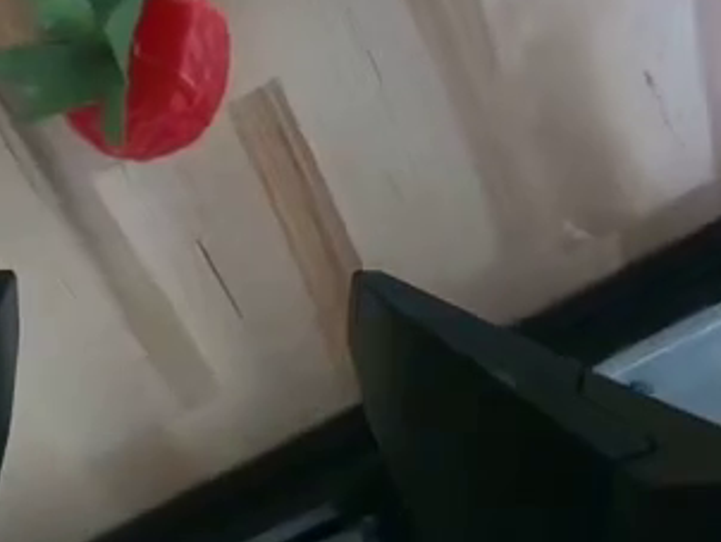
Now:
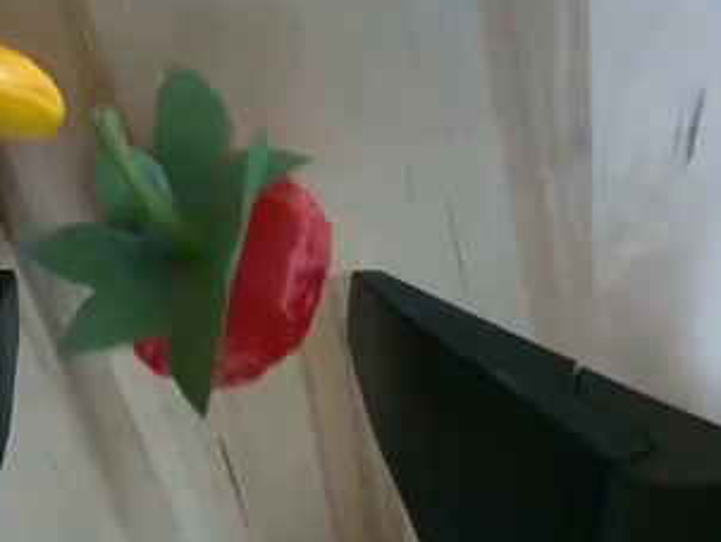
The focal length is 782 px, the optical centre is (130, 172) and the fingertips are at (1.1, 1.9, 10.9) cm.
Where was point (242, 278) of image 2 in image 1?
[139, 53]
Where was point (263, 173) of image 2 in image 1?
out of view
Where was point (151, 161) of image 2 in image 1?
out of view
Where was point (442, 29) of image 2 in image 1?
out of view
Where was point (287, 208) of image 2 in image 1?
[179, 5]
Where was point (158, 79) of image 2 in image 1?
out of view
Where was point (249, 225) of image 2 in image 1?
[141, 14]
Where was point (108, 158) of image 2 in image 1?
out of view
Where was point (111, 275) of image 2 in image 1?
[50, 75]
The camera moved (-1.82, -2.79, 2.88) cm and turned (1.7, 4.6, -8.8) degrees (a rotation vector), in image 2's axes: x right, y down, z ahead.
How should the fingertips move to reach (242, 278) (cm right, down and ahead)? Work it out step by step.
Same point in image 1: (139, 53)
Lens distortion: small
Corrected for the turn = (139, 53) rotated by (-1.7, -4.6, 8.8) degrees = (93, 74)
Disparity in y = 74 − 278 = -204 px
Pixels from centre = 74 − 172 = -98 px
Depth = (focal length × move down − pixels from centre × move ahead) ÷ disparity = (782 × (-2.79) − (-98) × 2.88) ÷ (-204) = (-2181.78 − (-282.24)) ÷ (-204) = -1899.54 ÷ (-204) = 9.3 cm
Right of the camera = (x − centre x) × depth ÷ focal length = (242 − 130) × 9.3 ÷ 782 = 1.3 cm
Down from the camera = (y − centre y) × depth ÷ focal length = (278 − 172) × 9.3 ÷ 782 = 1.3 cm
From the fingertips = (right, down, depth) − fingertips = (1.3, 1.3, 9.3) − (1.1, 1.9, 10.9) = (0.2, -0.6, -1.6) cm
If I closed now, would that point be between the fingertips? maybe
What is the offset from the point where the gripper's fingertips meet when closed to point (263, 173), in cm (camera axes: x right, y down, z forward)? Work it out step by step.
Same point in image 1: out of view, so can't triangulate
Depth by eye ≈ 10.3 cm
Right of the camera = (x − centre x) × depth ÷ focal length = (263 − 130) × 10.3 ÷ 782 = 1.8 cm
Down from the camera = (y − centre y) × depth ÷ focal length = (173 − 172) × 10.3 ÷ 782 = 0.0 cm
From the fingertips = (right, down, depth) − fingertips = (1.8, 0.0, 10.3) − (1.1, 1.9, 10.9) = (0.7, -1.9, -0.6) cm
If I closed now, would that point be between the fingertips? no
